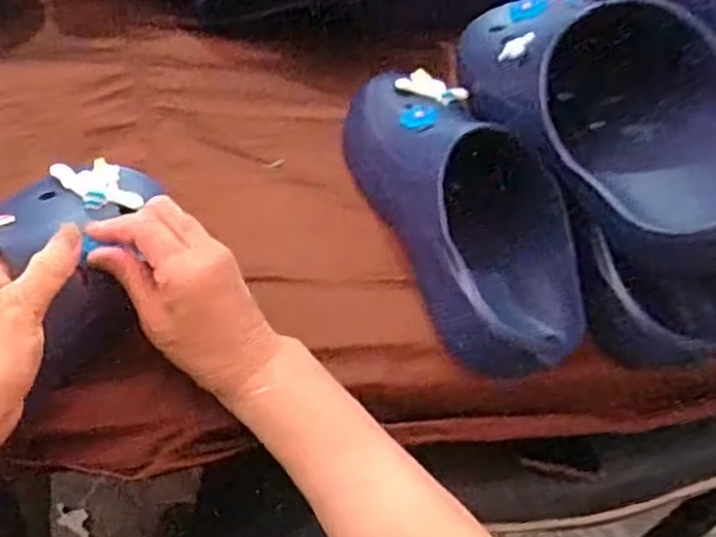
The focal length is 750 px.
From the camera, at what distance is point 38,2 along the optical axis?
702 mm

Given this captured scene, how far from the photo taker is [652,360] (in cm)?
57.4

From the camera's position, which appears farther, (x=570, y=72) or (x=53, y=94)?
(x=570, y=72)

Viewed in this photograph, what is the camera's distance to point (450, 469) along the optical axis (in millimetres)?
962

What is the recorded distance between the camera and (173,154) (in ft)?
1.902

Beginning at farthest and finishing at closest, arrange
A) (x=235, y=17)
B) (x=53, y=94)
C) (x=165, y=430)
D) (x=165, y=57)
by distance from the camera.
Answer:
1. (x=235, y=17)
2. (x=165, y=57)
3. (x=53, y=94)
4. (x=165, y=430)

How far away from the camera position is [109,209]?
453mm

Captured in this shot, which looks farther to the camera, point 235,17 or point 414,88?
point 235,17

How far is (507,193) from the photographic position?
1.931ft

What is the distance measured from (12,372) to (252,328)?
0.139 meters

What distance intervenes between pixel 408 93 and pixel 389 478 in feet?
1.135

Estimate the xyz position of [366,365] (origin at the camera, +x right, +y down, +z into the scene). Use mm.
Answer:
(2, 66, 515)

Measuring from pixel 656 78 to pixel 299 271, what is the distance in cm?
27.6

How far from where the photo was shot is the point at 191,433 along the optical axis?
1.473 feet

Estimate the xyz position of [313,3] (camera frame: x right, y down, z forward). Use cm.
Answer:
(-5.1, -24.8, 76.3)

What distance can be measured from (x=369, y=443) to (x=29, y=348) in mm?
181

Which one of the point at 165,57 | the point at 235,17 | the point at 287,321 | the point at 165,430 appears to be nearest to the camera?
the point at 165,430

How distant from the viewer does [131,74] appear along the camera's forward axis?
0.639 meters

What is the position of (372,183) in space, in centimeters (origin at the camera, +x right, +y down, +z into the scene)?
(0.4, -6.1, 60.1)

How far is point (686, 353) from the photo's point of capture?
1.848 feet

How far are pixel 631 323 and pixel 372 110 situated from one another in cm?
24.0

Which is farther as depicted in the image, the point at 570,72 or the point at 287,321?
the point at 570,72

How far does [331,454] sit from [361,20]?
0.508 meters
